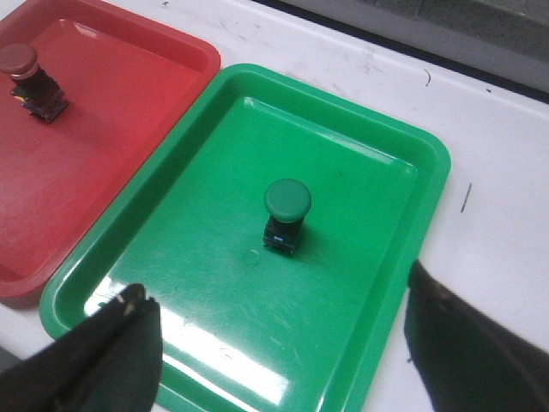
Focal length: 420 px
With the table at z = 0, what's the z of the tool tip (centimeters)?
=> about 24.5 cm
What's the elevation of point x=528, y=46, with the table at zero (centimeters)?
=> about 6.8 cm
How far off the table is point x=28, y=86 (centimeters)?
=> about 4.9 cm
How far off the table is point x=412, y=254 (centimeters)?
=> about 2.7 cm
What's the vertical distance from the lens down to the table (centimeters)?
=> about 36.2 cm
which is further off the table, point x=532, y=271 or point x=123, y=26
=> point x=123, y=26
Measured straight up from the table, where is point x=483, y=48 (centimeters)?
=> about 3.9 cm
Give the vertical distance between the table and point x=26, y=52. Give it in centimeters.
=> about 7.7 cm
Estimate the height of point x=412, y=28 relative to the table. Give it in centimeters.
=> about 3.3 cm
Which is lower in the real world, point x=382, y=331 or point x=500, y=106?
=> point x=500, y=106
